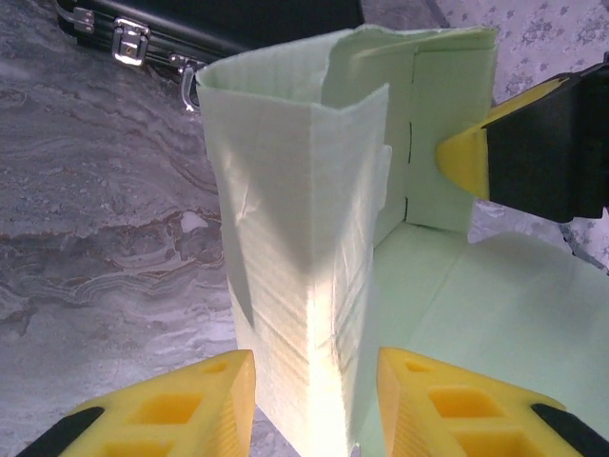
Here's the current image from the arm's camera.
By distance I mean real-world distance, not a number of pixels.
Point (309, 191) and point (561, 201) are 15 cm apart.
The image puts point (309, 191) at a depth of 7 cm.
Going straight from point (238, 354) to point (147, 278) covers 22 cm.
Between point (147, 278) and point (238, 354), the nearer to the camera turns out to be point (238, 354).
Of point (561, 201) and point (49, 20), the more distant from the viewpoint is point (49, 20).
Point (28, 307) is at a depth of 24 cm.
